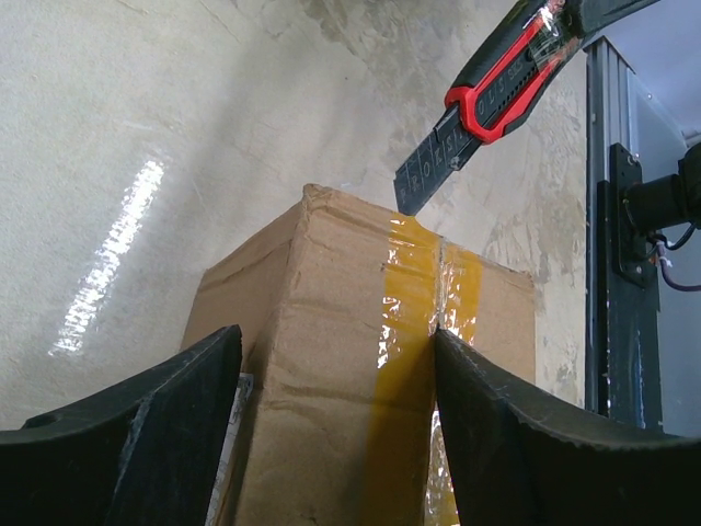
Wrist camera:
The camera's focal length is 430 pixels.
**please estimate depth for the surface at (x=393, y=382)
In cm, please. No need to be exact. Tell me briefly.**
From the viewpoint of this photo, the surface at (x=393, y=382) is 13 cm away.

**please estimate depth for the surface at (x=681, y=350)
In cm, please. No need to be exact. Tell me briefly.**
From the viewpoint of this photo, the surface at (x=681, y=350) is 58 cm away.

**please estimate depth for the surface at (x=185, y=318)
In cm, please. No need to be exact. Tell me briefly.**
From the viewpoint of this photo, the surface at (x=185, y=318) is 23 cm away.

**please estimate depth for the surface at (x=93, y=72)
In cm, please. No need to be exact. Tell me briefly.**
From the viewpoint of this photo, the surface at (x=93, y=72) is 23 cm away.

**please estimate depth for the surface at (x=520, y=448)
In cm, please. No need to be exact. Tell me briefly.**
From the viewpoint of this photo, the surface at (x=520, y=448) is 7 cm away.

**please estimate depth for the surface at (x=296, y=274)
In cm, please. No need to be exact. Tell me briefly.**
From the viewpoint of this photo, the surface at (x=296, y=274) is 12 cm away.

